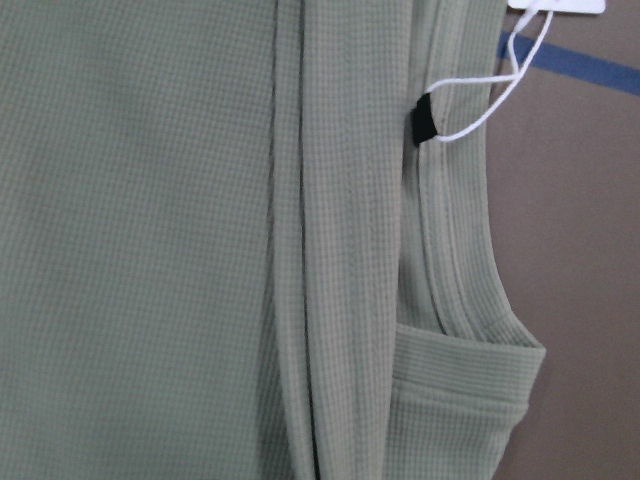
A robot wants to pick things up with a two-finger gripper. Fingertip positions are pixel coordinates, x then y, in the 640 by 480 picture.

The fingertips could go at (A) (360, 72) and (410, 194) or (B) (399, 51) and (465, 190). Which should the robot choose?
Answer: B

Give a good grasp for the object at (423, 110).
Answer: [[390, 31], [464, 213]]

